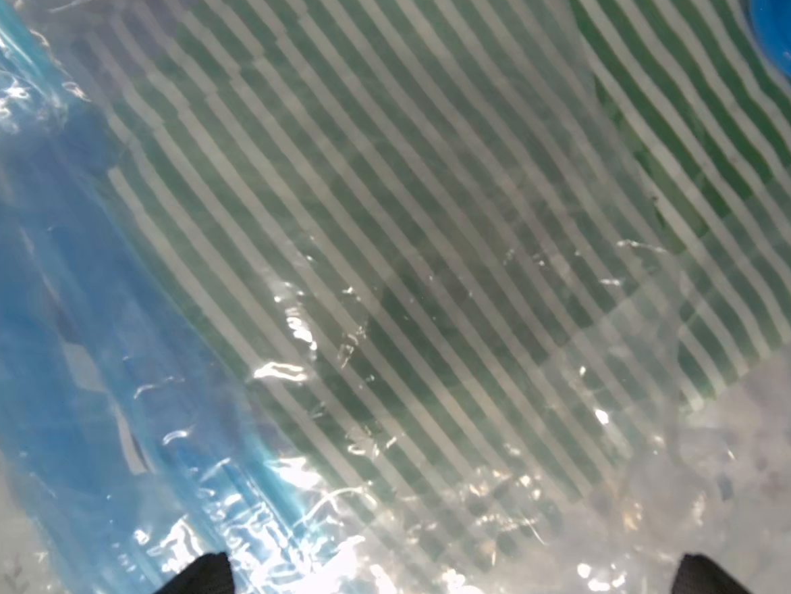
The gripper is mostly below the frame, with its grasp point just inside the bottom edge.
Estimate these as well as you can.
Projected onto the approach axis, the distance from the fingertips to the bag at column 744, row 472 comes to 8 cm.
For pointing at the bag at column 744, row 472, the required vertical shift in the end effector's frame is down.
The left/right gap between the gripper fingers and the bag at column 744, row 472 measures 12 cm right.
